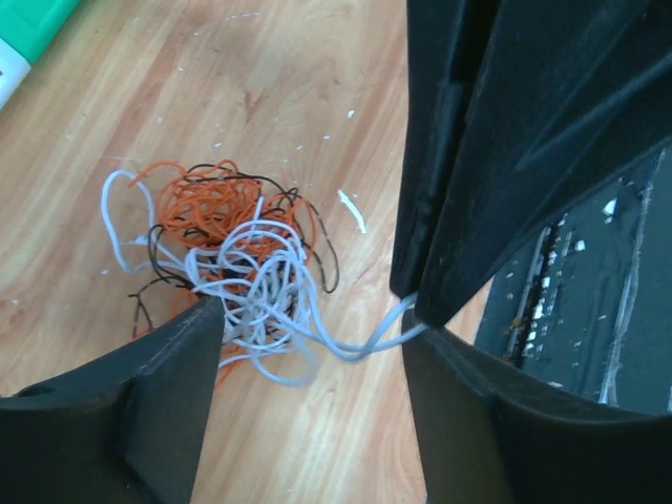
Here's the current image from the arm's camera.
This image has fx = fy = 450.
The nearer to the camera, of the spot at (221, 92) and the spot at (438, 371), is the spot at (438, 371).
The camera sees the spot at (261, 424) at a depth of 26.9 cm.
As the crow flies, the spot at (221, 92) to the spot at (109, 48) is 7.8 cm.
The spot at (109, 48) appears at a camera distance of 29.2 cm.
